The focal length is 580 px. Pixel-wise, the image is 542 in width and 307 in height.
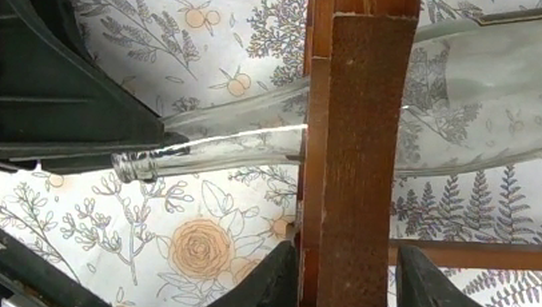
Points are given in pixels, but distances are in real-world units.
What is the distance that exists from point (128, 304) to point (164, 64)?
153mm

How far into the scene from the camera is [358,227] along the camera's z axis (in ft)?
0.411

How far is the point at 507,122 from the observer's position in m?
0.323

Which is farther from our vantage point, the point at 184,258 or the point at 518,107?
the point at 184,258

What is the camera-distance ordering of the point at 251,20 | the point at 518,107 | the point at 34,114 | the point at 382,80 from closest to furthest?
the point at 382,80, the point at 34,114, the point at 518,107, the point at 251,20

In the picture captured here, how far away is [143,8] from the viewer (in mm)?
365

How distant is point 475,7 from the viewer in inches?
14.02

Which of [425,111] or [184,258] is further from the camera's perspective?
[184,258]

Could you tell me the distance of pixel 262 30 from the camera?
36.3cm

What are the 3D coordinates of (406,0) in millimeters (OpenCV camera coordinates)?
(24, -27, 102)

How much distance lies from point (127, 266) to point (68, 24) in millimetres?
148

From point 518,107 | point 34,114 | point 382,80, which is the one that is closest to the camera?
point 382,80

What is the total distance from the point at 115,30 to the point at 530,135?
10.05 inches

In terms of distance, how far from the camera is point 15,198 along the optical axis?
0.375 m

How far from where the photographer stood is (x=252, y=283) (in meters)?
0.114

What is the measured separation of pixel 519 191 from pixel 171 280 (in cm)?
23.5

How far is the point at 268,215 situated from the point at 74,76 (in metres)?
0.148

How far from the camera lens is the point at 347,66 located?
0.113m

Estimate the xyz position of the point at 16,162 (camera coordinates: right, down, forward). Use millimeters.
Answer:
(-121, 5, 299)

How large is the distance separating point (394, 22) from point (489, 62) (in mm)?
255

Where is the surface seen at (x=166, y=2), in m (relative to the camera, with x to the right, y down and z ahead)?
(-0.061, -0.090, 0.364)

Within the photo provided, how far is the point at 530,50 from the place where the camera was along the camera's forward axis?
0.333 metres

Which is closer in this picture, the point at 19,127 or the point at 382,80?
the point at 382,80
